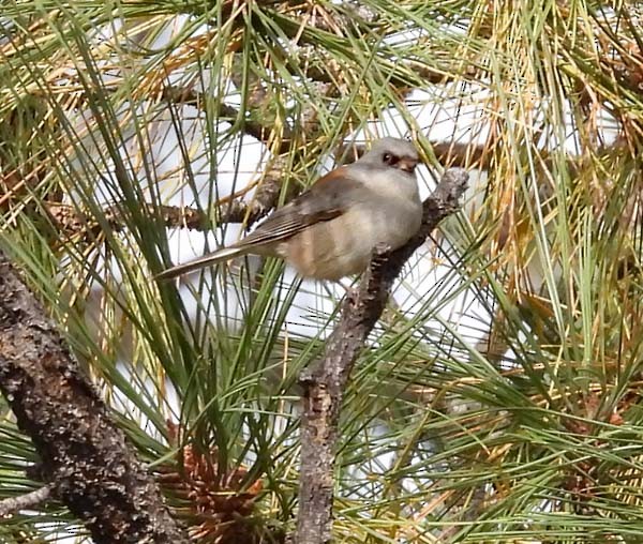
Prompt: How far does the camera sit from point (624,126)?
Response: 32.2 inches.

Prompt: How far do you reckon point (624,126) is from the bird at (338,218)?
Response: 6.5 inches.

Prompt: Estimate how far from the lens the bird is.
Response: 35.5 inches.

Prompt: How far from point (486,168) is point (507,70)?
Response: 2.3 inches.

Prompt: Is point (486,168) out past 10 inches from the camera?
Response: Yes.

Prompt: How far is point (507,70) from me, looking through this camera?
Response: 31.0 inches.

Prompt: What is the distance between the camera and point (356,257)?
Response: 34.7 inches.

